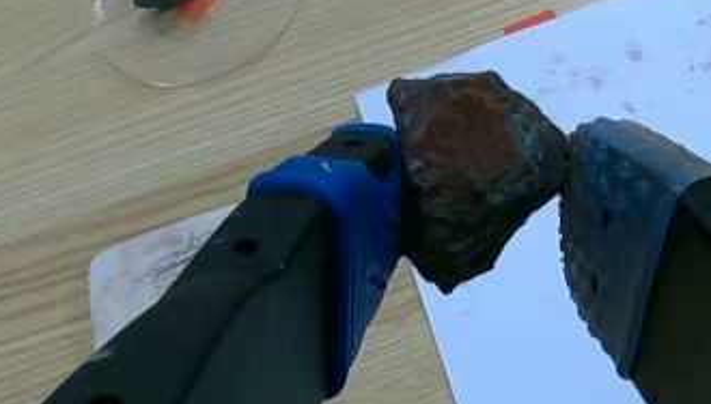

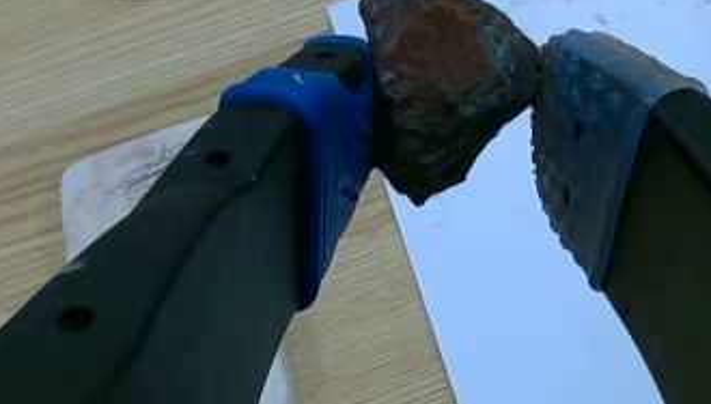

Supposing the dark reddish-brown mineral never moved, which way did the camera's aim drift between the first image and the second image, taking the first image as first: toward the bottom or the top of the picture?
the bottom

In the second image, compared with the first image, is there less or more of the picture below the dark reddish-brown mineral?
more

